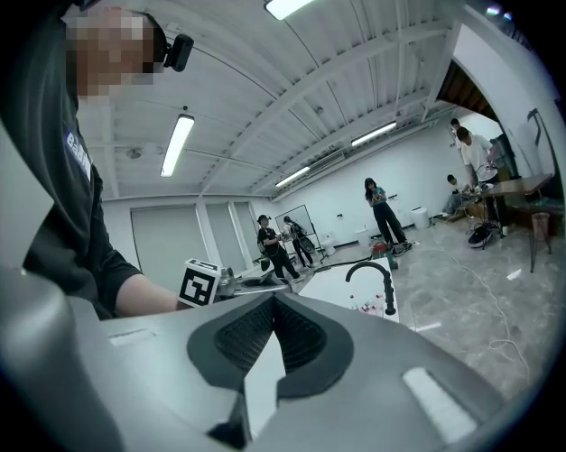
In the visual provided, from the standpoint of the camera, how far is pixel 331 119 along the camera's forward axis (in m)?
2.319

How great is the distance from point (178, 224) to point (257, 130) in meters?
2.832

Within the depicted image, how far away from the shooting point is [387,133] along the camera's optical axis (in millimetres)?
3064

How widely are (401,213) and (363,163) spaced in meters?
1.974

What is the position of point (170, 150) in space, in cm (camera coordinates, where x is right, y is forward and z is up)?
(-150.0, 134.7, 101.8)

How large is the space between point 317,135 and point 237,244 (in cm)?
371.4

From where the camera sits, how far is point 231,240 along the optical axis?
3.951 meters

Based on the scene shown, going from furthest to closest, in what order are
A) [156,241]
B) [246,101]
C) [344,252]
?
1. [344,252]
2. [156,241]
3. [246,101]

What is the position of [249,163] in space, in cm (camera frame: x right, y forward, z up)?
(-77.2, 295.0, 145.5)

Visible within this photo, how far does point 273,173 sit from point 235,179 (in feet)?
3.822

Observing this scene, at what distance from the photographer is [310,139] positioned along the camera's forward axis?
2.877m

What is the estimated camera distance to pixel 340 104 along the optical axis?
191.8 centimetres

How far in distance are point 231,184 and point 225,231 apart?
4.659ft

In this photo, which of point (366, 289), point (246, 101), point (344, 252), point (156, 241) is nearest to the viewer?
point (366, 289)

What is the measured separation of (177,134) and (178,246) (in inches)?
100.34

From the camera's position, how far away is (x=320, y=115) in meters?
2.135

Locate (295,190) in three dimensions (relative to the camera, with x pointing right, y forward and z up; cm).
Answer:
(49.4, 518.1, 137.1)

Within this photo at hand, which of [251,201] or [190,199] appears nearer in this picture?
[190,199]

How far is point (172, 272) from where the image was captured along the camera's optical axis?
8.169 ft

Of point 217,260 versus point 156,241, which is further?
point 217,260

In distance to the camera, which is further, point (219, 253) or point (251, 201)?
point (251, 201)

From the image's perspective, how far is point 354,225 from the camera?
4.293 metres

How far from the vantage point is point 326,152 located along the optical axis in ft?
12.122
